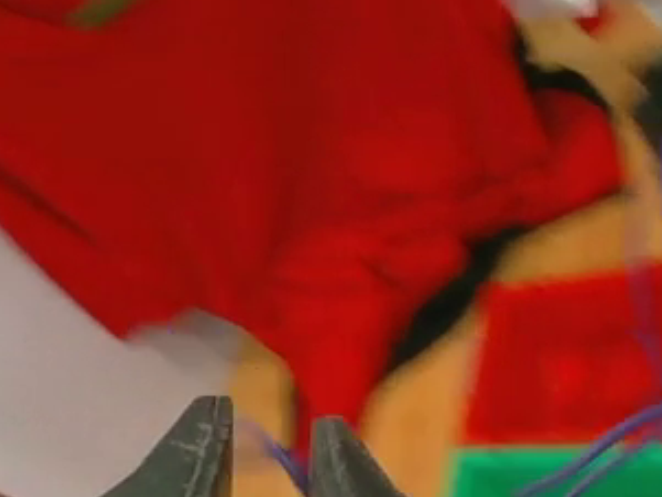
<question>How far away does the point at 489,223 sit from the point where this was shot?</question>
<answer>76.9 cm.</answer>
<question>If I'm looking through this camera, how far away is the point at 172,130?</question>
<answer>74.6 cm.</answer>
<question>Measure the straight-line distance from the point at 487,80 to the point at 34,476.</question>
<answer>48.4 cm.</answer>
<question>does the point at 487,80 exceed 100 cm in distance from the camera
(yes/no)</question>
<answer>No.</answer>
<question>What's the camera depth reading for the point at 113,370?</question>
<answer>84.1 cm.</answer>
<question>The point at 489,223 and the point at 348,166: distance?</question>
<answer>12.8 cm.</answer>
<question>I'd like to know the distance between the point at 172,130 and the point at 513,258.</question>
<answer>28.8 cm.</answer>
